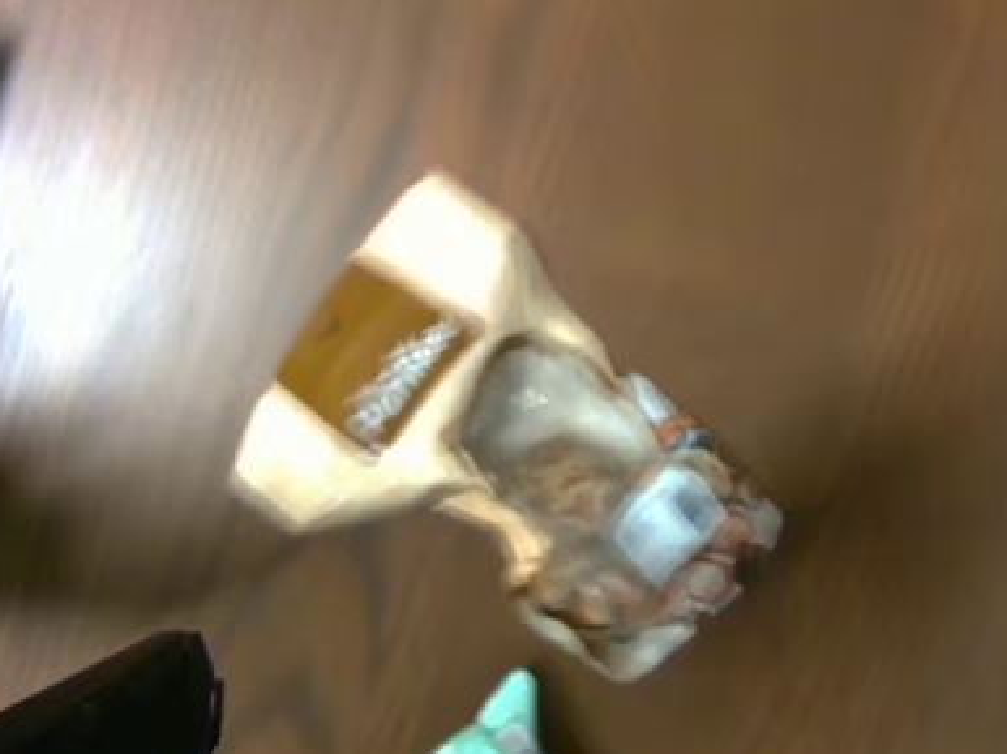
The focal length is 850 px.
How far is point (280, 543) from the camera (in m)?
0.364
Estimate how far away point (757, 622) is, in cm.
41.9
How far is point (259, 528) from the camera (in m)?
0.361
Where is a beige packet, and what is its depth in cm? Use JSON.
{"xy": [444, 405], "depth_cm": 32.8}
